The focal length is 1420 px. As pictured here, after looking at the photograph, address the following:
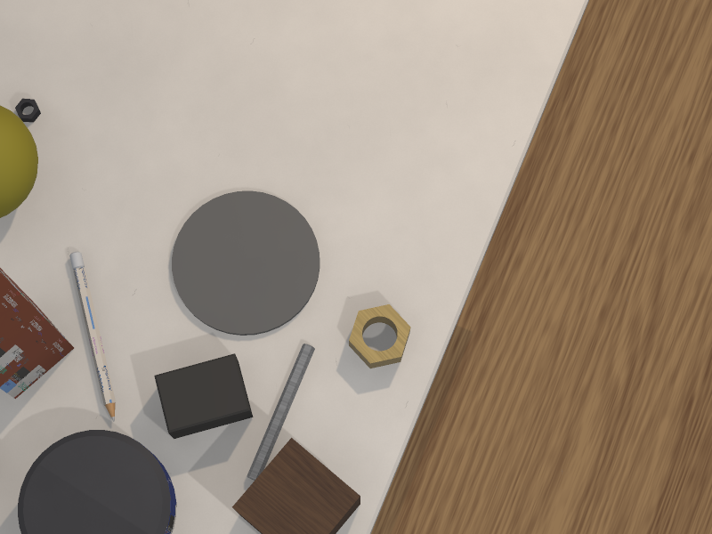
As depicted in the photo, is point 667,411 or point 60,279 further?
point 667,411

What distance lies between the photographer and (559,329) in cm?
159.0

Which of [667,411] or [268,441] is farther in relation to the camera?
[667,411]

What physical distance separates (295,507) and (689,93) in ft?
3.420

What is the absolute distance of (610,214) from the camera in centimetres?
162.4

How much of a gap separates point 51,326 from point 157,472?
0.329 feet

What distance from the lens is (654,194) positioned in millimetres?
1630

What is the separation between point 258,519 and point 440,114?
0.909 ft

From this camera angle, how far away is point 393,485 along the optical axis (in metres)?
1.547

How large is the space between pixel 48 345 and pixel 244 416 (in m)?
0.118

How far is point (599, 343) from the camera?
1.587 metres

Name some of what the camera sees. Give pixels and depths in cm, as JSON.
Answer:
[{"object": "pencil", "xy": [93, 333], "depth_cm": 83.7}, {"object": "nut", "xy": [380, 317], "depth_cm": 83.1}]

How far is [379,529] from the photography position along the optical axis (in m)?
1.535

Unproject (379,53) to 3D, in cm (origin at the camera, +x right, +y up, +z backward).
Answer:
(1.5, 13.4, -88.9)

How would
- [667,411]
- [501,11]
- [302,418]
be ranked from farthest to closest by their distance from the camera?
1. [667,411]
2. [501,11]
3. [302,418]

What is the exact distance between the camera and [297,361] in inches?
32.81

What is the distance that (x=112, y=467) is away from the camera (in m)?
0.789

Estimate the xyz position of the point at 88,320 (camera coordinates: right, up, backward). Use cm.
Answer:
(-15.8, -3.2, -83.9)
